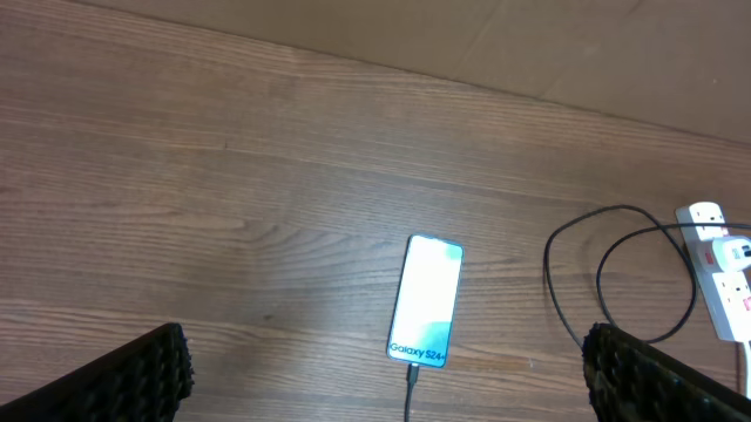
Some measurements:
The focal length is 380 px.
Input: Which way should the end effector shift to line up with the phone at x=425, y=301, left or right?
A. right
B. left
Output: A
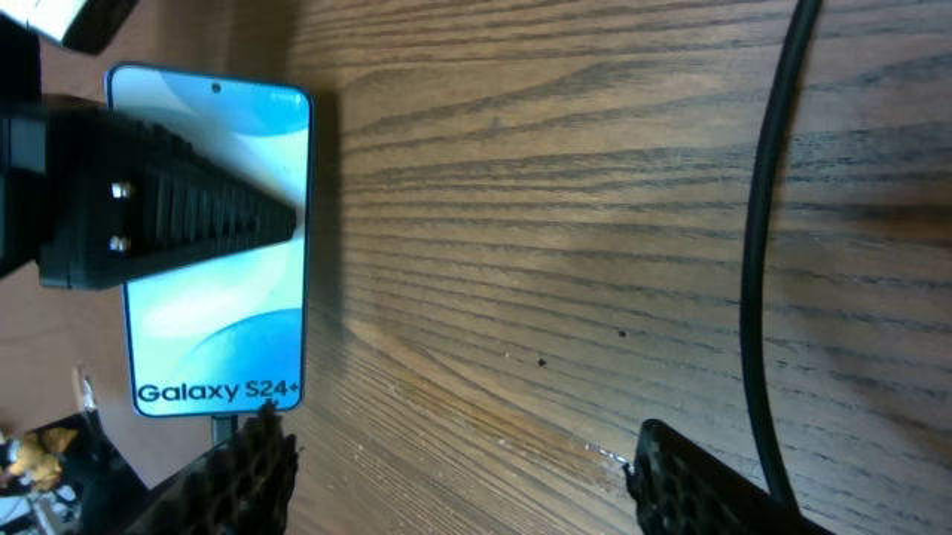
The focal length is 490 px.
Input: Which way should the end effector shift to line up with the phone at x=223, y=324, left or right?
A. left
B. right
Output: A
